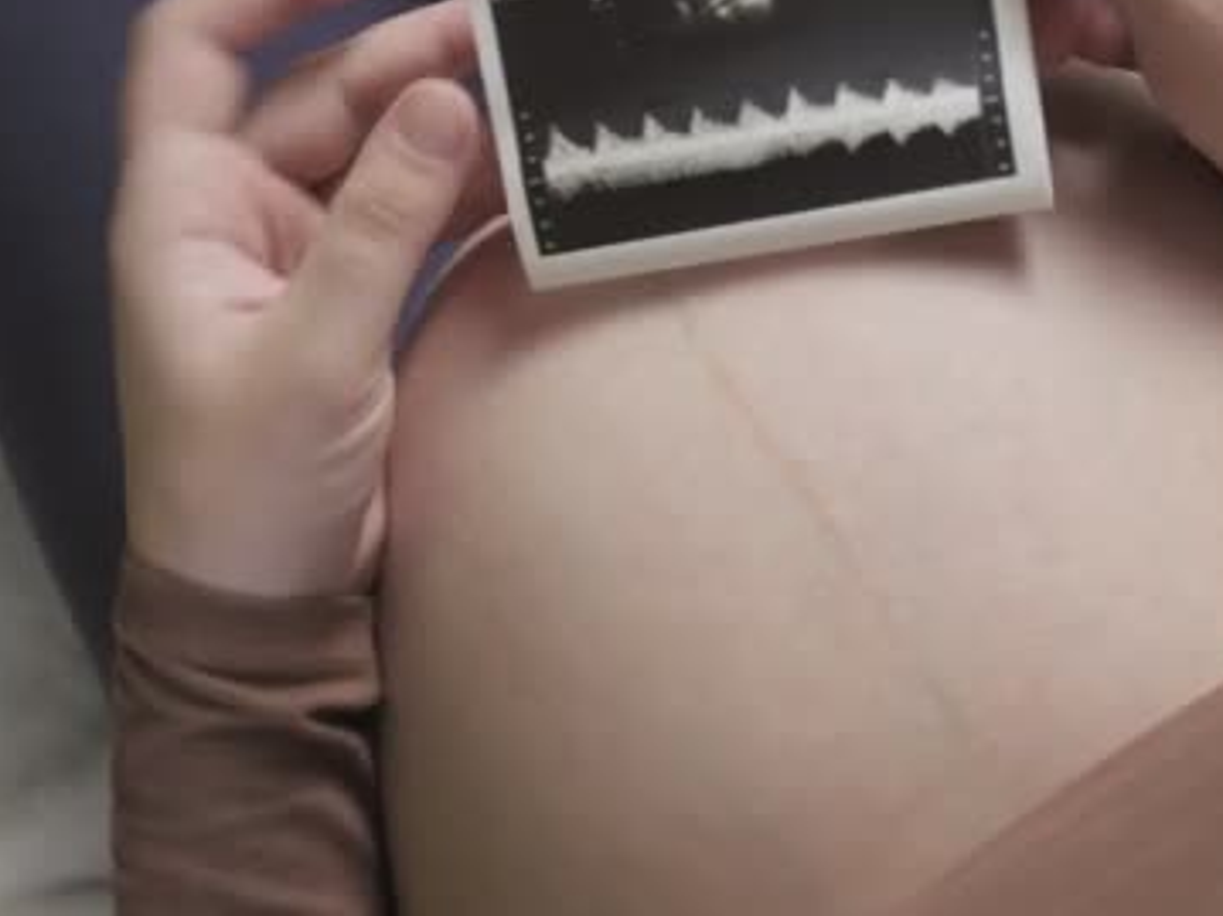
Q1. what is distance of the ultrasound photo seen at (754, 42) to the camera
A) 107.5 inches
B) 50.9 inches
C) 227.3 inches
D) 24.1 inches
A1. D

